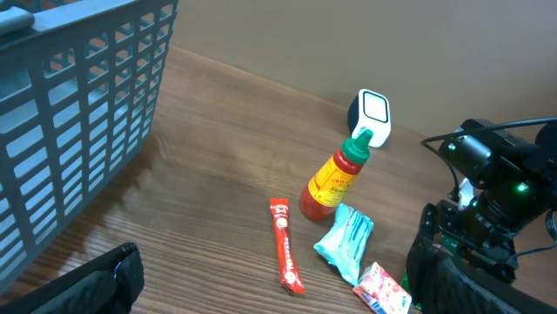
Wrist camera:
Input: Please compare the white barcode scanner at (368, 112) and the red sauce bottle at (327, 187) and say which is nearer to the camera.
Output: The red sauce bottle.
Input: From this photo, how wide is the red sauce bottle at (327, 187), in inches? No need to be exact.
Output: Roughly 2 inches.
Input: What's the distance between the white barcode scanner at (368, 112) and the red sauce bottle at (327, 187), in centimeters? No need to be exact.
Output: Roughly 33 centimeters.
